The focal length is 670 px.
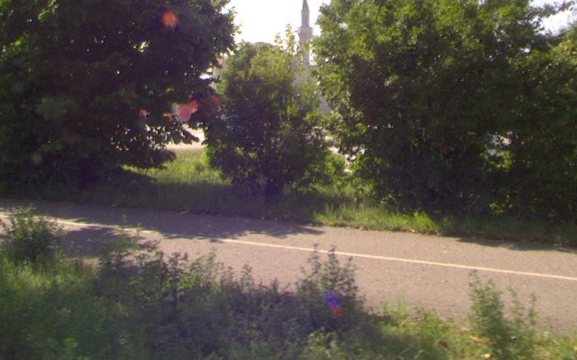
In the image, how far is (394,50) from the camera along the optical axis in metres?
9.95

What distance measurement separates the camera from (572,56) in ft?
30.5

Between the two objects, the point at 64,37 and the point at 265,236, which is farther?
the point at 64,37

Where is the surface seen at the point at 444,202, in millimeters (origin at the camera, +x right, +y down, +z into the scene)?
(2405, 315, 10665)

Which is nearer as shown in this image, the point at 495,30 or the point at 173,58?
the point at 495,30

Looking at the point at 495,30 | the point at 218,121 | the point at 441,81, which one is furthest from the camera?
the point at 218,121

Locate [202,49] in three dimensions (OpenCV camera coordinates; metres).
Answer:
(-1.71, -2.49, 13.01)

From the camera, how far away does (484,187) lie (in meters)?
10.1

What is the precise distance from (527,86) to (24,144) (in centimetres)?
916

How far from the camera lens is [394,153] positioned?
10400 millimetres

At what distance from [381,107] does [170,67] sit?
217 inches

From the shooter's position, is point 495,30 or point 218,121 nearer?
point 495,30

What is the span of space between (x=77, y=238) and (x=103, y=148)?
5161mm

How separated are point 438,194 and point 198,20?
5.57 meters

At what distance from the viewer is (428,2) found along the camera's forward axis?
9329 mm

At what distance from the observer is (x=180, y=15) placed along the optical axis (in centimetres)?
1225

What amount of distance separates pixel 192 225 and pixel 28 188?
4915 mm

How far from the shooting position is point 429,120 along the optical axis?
9862mm

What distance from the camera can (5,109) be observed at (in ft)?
40.4

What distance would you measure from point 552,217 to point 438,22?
3.06 metres

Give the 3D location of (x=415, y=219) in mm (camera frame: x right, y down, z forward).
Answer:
(1807, 529, 9860)

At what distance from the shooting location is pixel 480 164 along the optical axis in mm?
10200

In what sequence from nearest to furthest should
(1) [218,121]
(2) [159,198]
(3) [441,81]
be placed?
1. (3) [441,81]
2. (2) [159,198]
3. (1) [218,121]
